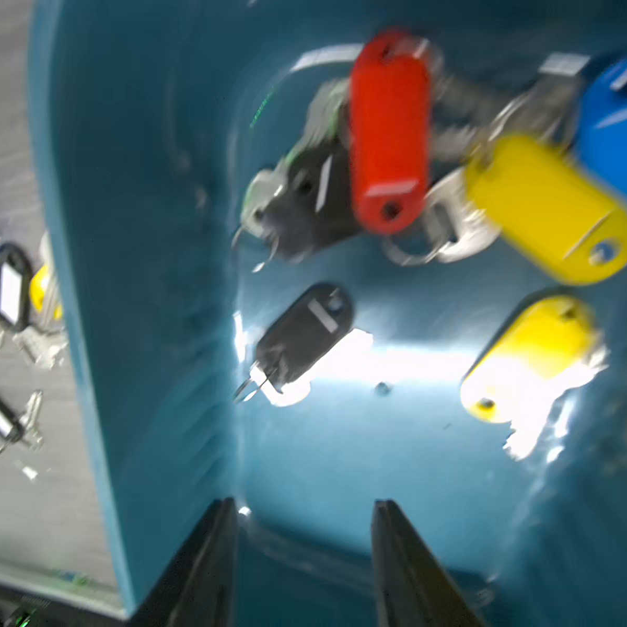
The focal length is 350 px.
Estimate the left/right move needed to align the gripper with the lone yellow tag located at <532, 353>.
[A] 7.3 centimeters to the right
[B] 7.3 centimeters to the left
A
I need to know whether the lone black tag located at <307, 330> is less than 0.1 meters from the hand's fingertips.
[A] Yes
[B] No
A
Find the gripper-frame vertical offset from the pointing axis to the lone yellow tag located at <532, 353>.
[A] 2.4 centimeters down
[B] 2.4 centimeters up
B
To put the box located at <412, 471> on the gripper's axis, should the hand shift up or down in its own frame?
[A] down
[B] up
A
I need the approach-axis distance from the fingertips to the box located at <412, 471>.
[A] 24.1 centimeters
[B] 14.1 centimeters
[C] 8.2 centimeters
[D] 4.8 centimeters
D
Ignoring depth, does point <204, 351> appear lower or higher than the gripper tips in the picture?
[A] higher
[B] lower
A
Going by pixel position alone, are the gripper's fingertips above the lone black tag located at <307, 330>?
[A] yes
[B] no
B
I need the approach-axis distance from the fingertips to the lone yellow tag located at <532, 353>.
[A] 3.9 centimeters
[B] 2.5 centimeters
A
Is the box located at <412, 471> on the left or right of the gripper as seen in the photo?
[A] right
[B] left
A
